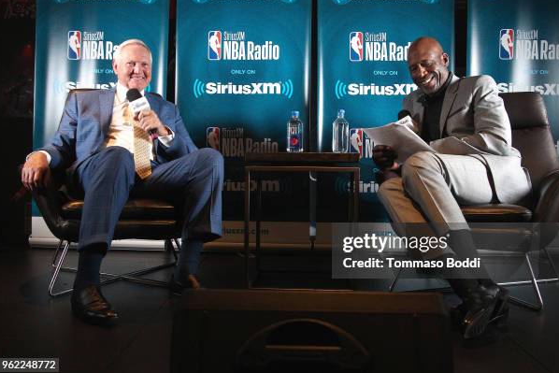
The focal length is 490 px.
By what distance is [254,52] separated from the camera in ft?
10.6

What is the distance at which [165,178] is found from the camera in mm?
2112

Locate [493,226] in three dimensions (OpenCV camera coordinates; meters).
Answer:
(0.84, 0.16, 1.93)

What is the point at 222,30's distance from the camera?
10.6ft

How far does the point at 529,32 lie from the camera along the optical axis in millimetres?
3142

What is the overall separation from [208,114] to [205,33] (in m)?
0.54

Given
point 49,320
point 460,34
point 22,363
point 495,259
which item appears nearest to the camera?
point 22,363

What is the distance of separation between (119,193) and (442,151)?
1362 mm

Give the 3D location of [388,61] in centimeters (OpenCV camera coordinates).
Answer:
(71, -82, 318)

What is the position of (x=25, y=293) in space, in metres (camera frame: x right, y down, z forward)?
(-1.11, 0.47, 2.14)

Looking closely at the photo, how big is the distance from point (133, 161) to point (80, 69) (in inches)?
65.2

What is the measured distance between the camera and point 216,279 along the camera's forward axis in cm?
250

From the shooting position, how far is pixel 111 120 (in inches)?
90.7

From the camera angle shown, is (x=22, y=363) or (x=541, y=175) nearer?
(x=22, y=363)

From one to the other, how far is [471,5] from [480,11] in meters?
0.07

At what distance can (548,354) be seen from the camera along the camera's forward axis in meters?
1.48

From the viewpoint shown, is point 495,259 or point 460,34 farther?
point 460,34

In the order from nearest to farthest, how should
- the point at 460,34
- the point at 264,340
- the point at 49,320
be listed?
the point at 264,340, the point at 49,320, the point at 460,34

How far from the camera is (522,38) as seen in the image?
3.14m

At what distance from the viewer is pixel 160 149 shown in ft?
7.62

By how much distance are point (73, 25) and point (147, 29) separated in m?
0.50

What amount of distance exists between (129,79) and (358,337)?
188cm

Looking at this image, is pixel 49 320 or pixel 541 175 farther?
pixel 541 175
